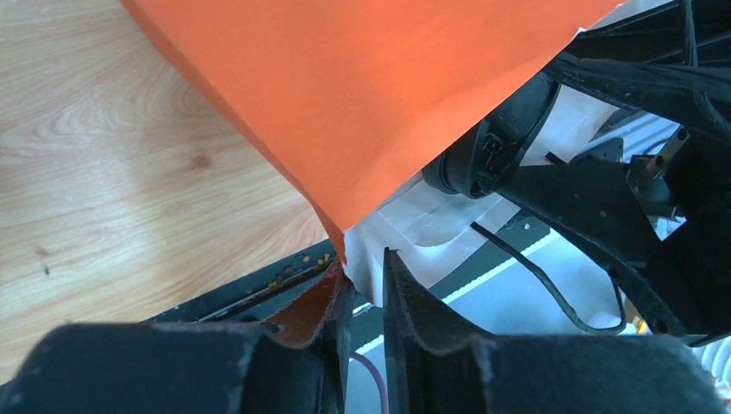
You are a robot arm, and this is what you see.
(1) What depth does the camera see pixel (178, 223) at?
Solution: 12.5 inches.
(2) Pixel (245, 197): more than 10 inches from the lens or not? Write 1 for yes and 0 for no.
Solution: 1
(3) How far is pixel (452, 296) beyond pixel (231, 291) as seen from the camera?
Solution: 5.4 inches.
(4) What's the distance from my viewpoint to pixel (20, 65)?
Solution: 9.6 inches.
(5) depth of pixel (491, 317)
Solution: 22.3 inches.
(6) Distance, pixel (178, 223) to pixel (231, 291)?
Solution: 3.6 inches.
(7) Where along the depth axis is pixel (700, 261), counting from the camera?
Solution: 6.6 inches.
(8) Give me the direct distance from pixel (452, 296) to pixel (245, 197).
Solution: 12.2 inches.
